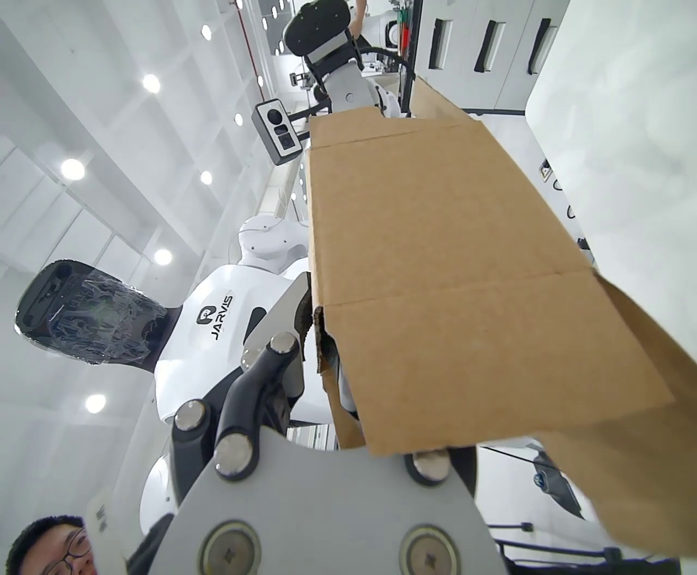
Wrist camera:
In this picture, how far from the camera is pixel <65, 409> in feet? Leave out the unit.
10.8

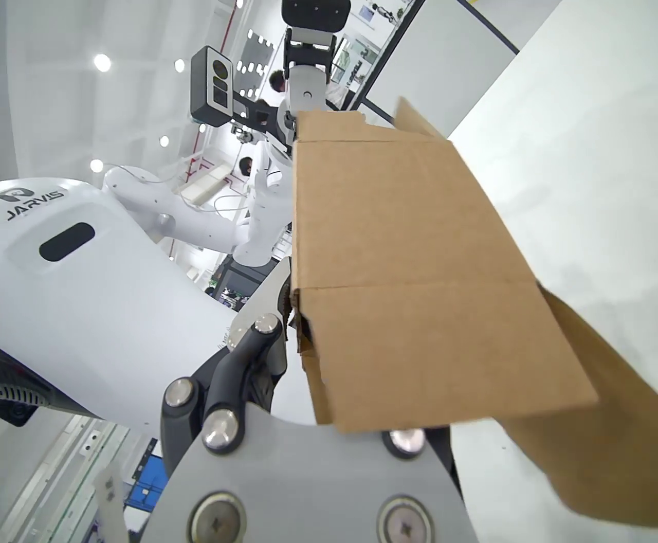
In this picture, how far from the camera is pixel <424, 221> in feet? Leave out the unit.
0.3

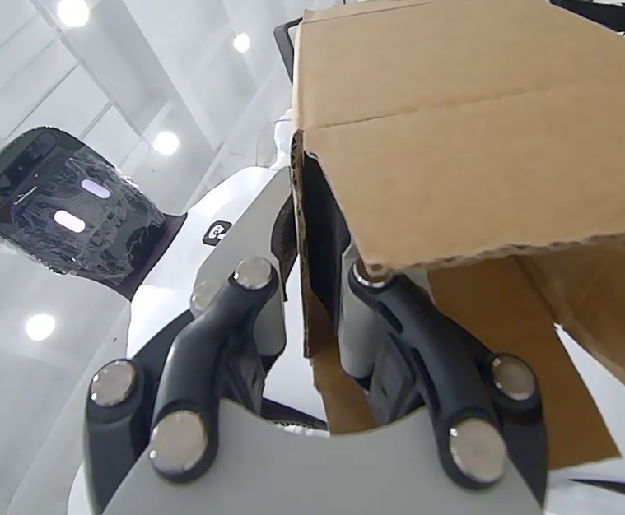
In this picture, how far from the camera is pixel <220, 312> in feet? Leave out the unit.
0.3

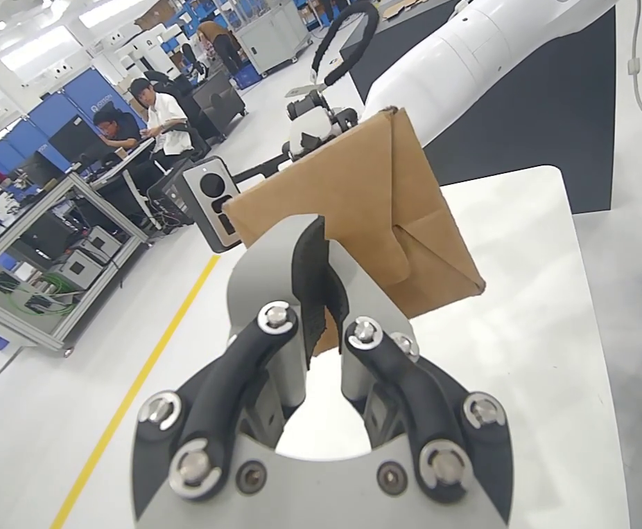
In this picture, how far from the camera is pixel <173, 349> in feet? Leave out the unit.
6.4

